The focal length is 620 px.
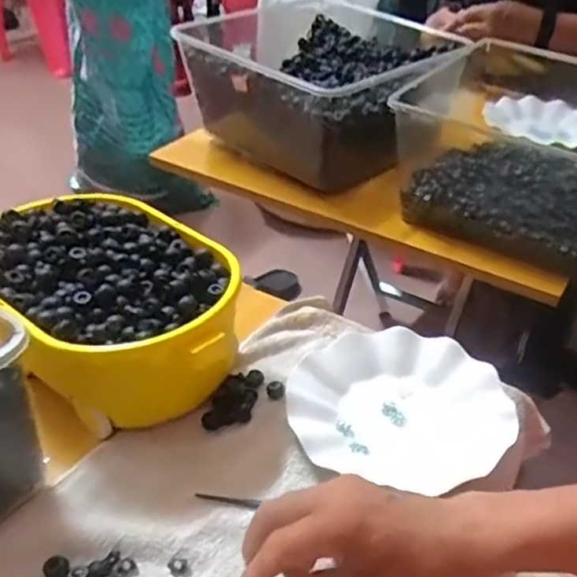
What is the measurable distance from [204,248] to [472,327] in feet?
3.109

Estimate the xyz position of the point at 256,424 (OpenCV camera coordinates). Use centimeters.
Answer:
(-2.6, 11.3, 50.0)

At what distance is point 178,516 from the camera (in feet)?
1.427

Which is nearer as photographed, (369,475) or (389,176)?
(369,475)

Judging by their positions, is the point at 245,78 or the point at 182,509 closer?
the point at 182,509

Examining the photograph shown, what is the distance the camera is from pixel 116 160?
5.618ft

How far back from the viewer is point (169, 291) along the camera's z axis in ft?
1.621

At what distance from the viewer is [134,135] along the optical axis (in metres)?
1.641

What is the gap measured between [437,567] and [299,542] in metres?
0.083

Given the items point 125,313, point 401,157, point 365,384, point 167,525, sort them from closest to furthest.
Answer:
point 167,525, point 125,313, point 365,384, point 401,157

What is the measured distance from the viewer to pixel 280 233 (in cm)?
155.9

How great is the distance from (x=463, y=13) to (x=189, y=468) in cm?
96.8

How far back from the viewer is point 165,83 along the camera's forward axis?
165.7cm

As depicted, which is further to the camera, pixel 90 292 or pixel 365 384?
pixel 365 384

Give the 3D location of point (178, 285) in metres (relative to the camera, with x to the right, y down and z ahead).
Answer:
(-0.083, 0.002, 0.497)

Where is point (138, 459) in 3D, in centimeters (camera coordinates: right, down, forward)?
(-11.5, 13.4, 47.8)

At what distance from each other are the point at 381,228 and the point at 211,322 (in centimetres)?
37.9

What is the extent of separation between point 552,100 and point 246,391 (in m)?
0.811

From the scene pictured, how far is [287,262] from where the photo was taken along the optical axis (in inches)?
62.22

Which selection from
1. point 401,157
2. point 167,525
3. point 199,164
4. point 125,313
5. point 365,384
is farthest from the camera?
point 199,164

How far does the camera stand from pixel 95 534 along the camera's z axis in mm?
424

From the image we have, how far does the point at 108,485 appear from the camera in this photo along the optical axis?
460mm

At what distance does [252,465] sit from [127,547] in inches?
4.21
